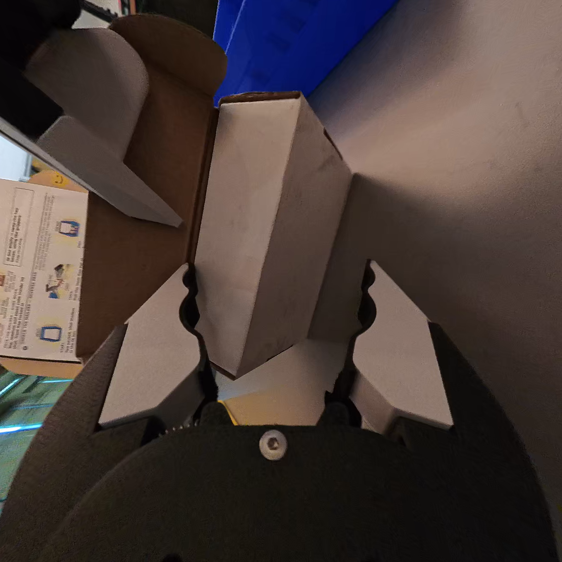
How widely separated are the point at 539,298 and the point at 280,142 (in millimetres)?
128

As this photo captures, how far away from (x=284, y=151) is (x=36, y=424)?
20.148ft

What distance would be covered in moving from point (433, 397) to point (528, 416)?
0.069 m

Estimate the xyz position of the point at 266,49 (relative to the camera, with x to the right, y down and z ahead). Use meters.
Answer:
(-0.014, -0.222, 0.225)

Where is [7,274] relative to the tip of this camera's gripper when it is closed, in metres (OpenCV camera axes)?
(-0.444, 0.003, 0.230)

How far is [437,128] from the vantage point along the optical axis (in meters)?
0.141

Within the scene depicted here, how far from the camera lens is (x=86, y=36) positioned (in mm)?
88

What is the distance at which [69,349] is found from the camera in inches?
15.46

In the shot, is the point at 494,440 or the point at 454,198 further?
the point at 454,198

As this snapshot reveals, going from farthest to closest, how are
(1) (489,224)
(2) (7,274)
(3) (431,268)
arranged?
(2) (7,274) → (3) (431,268) → (1) (489,224)

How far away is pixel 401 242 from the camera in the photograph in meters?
0.152

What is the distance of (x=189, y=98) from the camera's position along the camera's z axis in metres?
0.125

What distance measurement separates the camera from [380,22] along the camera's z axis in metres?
0.196

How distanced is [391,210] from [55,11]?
0.583ft

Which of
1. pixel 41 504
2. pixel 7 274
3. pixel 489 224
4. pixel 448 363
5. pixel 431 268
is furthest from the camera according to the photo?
pixel 7 274

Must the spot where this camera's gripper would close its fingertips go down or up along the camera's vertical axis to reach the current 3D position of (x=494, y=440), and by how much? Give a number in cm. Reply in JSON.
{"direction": "down", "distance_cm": 5.1}

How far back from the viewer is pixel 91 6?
127.3cm

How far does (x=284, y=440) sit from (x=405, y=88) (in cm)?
22.3

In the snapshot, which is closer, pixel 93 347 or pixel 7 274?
pixel 93 347

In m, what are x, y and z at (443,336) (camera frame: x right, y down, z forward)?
(0.055, 0.019, 0.080)

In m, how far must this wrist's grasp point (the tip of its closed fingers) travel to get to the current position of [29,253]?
0.473

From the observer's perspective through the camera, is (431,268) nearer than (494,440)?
No

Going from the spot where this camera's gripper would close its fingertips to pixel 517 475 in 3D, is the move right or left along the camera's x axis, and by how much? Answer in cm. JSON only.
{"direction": "right", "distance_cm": 4.9}

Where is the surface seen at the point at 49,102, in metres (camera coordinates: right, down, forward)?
(-0.076, -0.058, 0.077)

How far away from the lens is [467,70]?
0.131 m

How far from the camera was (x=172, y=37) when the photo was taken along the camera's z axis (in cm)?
10.3

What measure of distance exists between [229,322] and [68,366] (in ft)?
1.430
